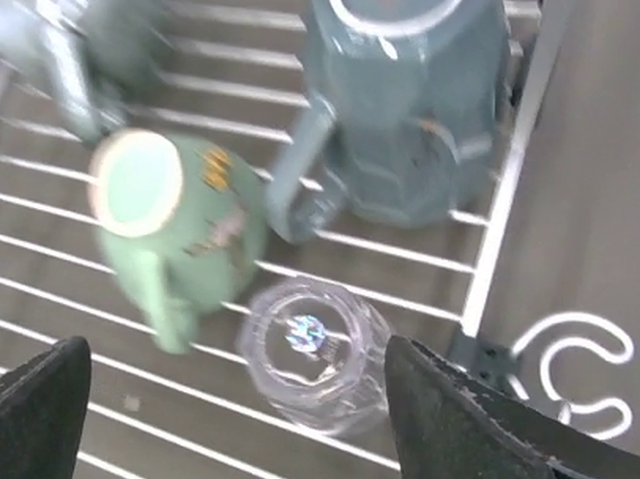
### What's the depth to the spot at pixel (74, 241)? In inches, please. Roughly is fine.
Looks like 15 inches.

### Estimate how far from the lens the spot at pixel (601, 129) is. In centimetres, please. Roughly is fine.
Around 35 centimetres.

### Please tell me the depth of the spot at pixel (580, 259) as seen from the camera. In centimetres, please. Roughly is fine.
About 33 centimetres.

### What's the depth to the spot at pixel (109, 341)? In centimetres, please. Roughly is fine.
I'd estimate 35 centimetres.

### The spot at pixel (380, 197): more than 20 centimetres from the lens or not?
Yes.

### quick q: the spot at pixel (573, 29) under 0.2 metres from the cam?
No.

